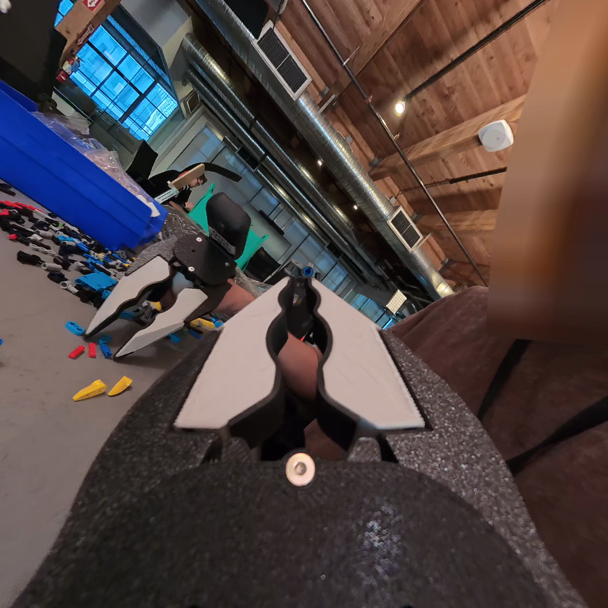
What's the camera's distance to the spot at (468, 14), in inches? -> 80.6 in
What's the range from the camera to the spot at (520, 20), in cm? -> 188.6 cm
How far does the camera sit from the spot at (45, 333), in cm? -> 20.5 cm
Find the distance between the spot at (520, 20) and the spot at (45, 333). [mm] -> 3255 mm
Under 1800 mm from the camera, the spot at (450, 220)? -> no
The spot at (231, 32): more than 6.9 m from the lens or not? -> no
